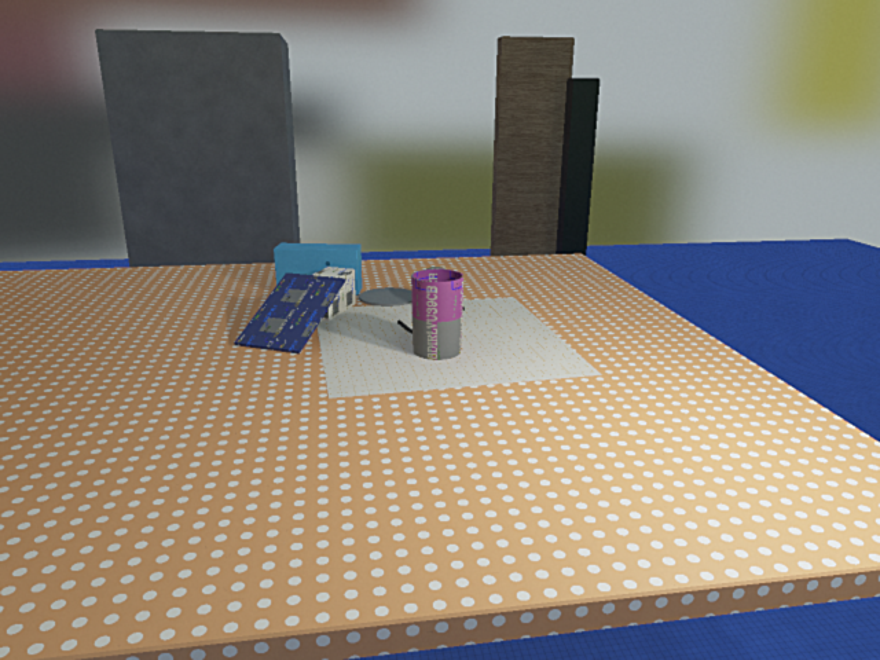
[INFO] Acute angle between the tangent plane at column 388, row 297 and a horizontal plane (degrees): 1
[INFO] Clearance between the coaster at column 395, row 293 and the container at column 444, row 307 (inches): 7.3
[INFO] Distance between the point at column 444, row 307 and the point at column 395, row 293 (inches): 12.6
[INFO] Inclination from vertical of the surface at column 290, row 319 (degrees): 67
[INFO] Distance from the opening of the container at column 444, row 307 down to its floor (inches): 4.1
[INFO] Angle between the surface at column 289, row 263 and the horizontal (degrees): 90
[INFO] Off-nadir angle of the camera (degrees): 71
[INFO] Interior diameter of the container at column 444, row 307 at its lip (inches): 2.6
